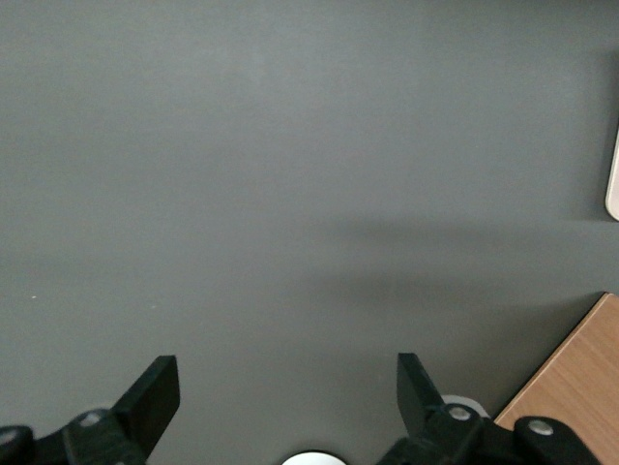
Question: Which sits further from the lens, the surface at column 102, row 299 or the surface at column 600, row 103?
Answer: surface at column 102, row 299

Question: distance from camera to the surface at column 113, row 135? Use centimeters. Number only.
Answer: 54

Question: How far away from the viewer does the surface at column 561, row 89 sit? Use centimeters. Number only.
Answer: 49

